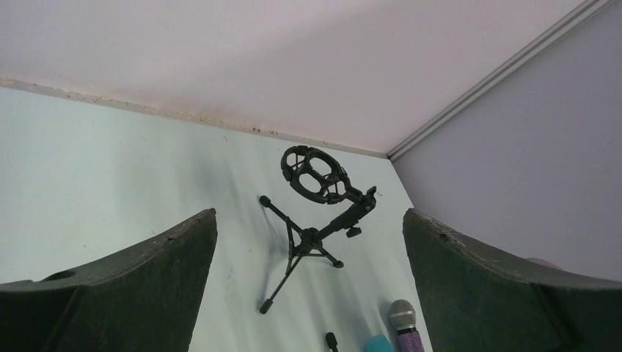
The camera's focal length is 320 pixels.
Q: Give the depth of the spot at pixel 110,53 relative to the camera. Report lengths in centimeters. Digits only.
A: 44
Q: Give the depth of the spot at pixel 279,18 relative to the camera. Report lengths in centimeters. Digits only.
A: 48
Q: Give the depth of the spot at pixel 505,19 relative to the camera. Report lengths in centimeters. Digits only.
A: 66
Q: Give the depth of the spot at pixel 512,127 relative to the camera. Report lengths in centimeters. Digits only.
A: 81
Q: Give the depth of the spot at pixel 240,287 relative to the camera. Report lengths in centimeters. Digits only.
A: 45
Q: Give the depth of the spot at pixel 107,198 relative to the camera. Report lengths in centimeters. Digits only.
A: 40
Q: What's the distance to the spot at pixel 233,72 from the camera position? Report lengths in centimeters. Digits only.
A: 54
